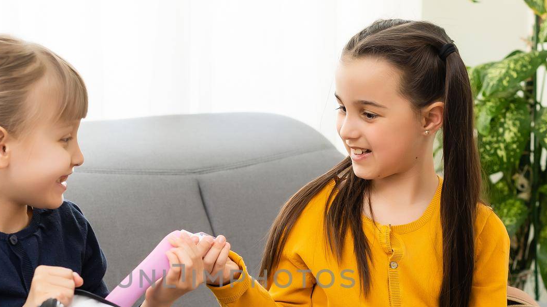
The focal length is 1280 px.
Question: I want to know how far the plant stem at (535, 174) is from the camera. In cm, please. Reply in plain English.
Answer: The plant stem at (535, 174) sits 326 cm from the camera.

